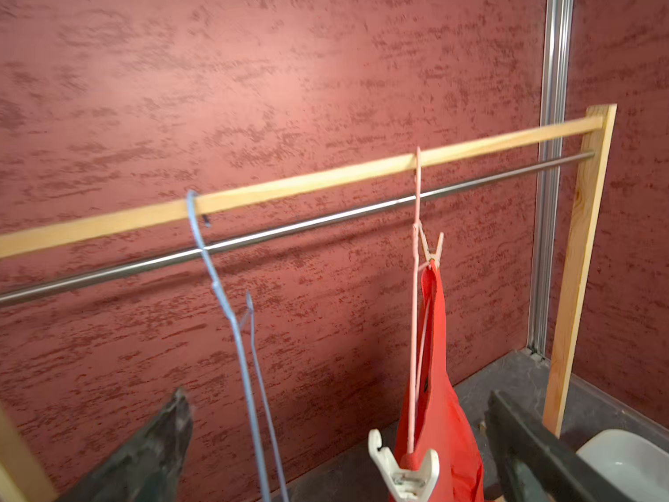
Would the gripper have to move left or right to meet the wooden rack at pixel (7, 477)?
Left.

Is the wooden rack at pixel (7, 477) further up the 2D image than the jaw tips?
No.

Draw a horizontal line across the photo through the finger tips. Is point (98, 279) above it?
Yes.

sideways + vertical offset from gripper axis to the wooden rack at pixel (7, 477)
Left 23.7cm, down 15.0cm.

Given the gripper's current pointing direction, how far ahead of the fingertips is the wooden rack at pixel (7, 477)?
5.6cm.

